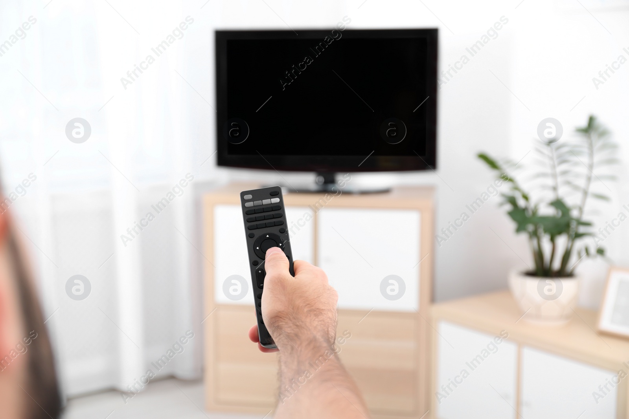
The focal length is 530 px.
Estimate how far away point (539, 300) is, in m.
1.61
